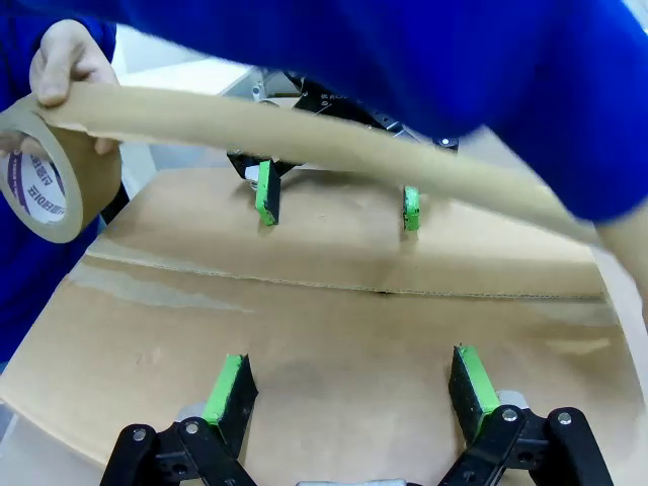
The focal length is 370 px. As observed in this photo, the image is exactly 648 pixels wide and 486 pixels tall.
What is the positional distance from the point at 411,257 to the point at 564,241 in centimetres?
10.8

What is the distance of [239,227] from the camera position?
238 mm

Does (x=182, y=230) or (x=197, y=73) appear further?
(x=197, y=73)

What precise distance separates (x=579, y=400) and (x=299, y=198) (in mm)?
211

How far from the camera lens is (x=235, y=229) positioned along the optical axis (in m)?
0.237

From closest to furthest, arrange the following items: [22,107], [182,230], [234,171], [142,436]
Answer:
1. [142,436]
2. [22,107]
3. [182,230]
4. [234,171]

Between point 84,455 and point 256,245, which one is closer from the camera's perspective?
point 84,455

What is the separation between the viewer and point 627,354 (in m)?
0.135

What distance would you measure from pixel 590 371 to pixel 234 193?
0.832 ft

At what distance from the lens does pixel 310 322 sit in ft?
0.589

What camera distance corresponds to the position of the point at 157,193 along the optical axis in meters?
0.279

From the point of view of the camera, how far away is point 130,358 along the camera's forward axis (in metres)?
0.166

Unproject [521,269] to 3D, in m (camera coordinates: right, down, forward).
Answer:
(0.115, 0.012, 0.194)

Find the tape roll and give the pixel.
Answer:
(44,184)

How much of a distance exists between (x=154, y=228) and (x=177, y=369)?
0.400 feet

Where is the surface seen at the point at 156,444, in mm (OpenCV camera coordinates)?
(-46, 54, 84)

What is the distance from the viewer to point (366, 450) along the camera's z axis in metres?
0.129

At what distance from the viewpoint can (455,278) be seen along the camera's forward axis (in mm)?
194
